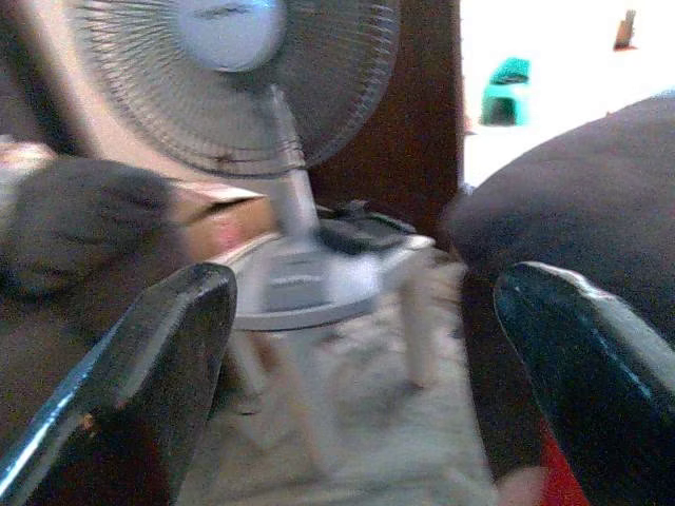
The point at x=115, y=83 — depth?
50.4 centimetres
Tell me which of the point at x=295, y=274 and the point at x=361, y=43 sits nearer to the lens.
The point at x=361, y=43
Which has the larger distance to the camera, the point at x=586, y=159 or the point at x=457, y=38?
The point at x=457, y=38
distance from camera to the point at x=631, y=127?
46.6 centimetres
Distance, the point at x=179, y=376 to the point at x=295, y=274?
60.7 centimetres
Give me the depth of the point at x=179, y=376.
6.9 centimetres
What is the direct line distance between the point at x=115, y=83 and the point at x=586, y=159?
52.4 centimetres
